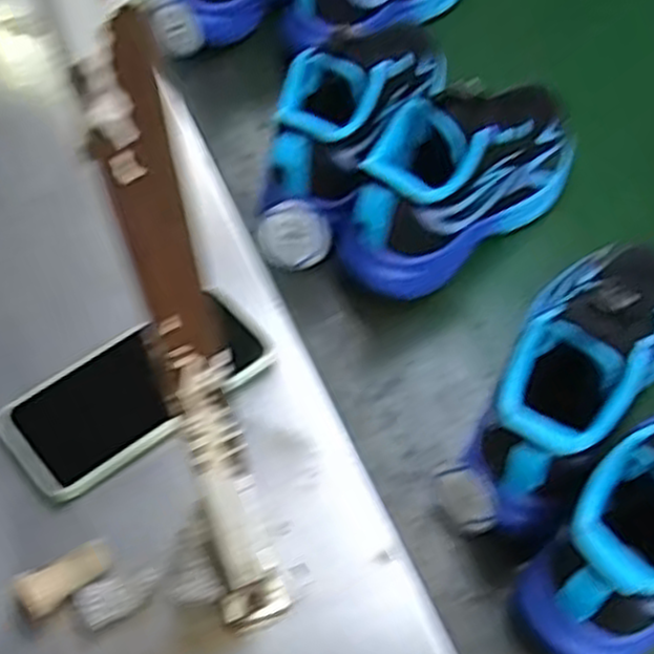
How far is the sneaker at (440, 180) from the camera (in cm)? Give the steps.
Opposite edges: (337, 257), (556, 101)
Physical span across the view ≈ 19.3 cm
Apparent span = sqrt((556 - 337)^2 + (257 - 101)^2) = 269 px
Focal length ≈ 800 px
Depth = focal length * physical span / apparent span = 800 * 19.3 / 269 = 57.4 cm
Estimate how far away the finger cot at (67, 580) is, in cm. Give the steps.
Opposite edges: (16, 600), (111, 555)
Physical span across the view ≈ 5.7 cm
Apparent span = sqrt((111 - 16)^2 + (600 - 555)^2) = 105 px
Depth = focal length * physical span / apparent span = 800 * 5.7 / 105 = 43.4 cm
